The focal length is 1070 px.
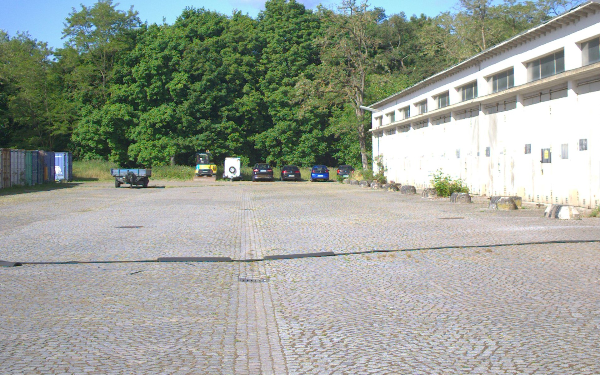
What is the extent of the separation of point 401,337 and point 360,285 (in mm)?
4197

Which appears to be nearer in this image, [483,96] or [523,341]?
[523,341]

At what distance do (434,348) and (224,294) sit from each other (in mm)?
4659

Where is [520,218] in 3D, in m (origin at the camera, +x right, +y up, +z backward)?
(5.30, -0.83, -25.51)

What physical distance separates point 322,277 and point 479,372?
712 centimetres

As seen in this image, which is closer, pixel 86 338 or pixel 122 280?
pixel 86 338

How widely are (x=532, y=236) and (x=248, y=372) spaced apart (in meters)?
13.0

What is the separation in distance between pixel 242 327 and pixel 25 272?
19.7ft

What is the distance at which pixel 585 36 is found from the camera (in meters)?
31.0

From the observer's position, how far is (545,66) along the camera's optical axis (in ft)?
117

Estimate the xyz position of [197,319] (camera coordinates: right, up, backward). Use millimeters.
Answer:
(-1008, -1357, -10796)

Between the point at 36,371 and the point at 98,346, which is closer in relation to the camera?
the point at 36,371

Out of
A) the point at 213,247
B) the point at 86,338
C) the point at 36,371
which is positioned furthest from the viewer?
the point at 213,247

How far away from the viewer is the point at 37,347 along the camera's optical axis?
905 cm

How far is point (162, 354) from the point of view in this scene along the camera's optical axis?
345 inches

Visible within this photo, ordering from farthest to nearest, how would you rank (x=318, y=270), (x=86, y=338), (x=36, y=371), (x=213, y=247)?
(x=213, y=247)
(x=318, y=270)
(x=86, y=338)
(x=36, y=371)

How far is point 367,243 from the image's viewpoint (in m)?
19.7

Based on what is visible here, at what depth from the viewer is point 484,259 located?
16.3m

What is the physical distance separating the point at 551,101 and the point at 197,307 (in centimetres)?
2544

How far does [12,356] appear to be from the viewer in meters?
8.59

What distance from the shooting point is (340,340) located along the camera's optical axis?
9.44m

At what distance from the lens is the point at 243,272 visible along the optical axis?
15.9 metres

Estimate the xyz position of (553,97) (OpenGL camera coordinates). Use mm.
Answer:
(8312, 2772, -34879)
